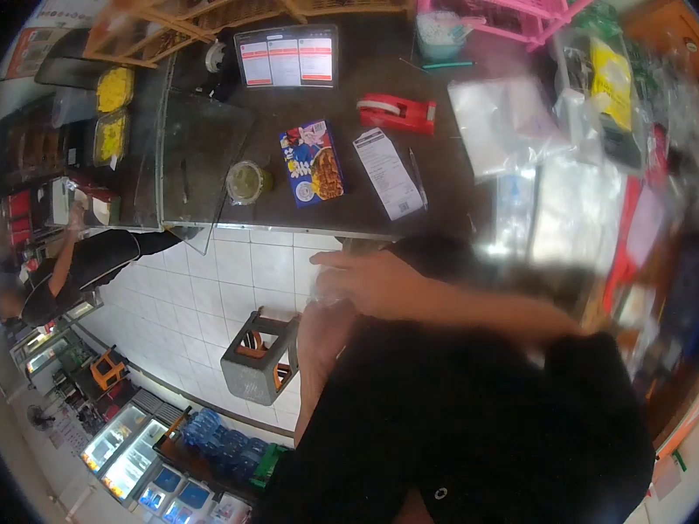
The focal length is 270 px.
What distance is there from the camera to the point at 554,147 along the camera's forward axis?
41.0 cm

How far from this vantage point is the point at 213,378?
199.8cm

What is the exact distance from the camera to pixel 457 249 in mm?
590

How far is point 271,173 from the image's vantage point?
63.2 cm

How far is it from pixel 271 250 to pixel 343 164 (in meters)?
1.149

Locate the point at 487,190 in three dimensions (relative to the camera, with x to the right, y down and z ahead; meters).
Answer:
(0.309, -0.161, 0.534)

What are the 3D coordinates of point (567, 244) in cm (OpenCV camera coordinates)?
(53.9, -4.2, 50.7)

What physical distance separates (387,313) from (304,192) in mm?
340

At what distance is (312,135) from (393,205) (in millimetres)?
232

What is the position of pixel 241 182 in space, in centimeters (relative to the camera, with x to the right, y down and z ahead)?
(-24.1, -17.6, 54.5)

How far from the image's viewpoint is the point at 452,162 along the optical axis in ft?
1.765

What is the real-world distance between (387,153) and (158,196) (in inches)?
28.46

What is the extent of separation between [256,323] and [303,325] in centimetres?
147.8

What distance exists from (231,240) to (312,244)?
0.545 metres

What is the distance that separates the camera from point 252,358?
1.350m

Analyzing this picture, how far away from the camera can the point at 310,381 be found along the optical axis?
392mm

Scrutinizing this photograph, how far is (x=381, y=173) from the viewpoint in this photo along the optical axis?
1.848 feet

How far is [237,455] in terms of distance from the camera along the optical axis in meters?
2.007
